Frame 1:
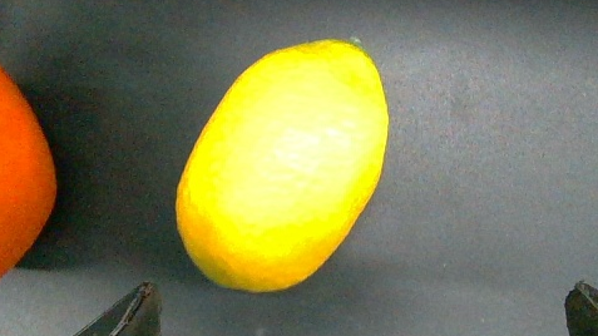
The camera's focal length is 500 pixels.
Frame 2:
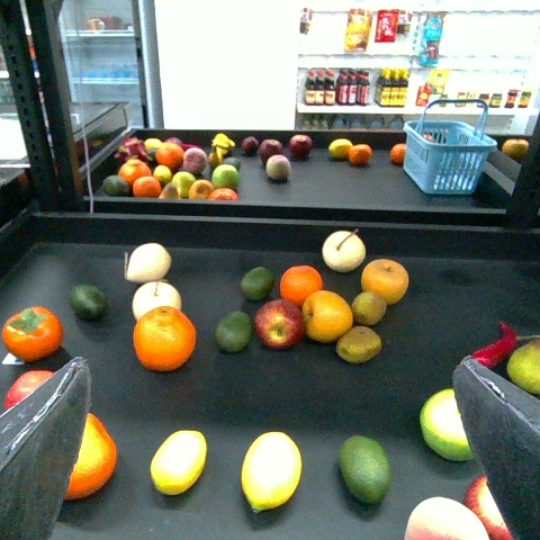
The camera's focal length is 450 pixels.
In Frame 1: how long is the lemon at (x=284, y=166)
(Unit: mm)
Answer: Estimated 82 mm.
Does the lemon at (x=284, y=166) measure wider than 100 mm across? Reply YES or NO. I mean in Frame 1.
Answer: NO
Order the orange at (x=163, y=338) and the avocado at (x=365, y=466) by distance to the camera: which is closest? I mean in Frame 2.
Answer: That would be the avocado.
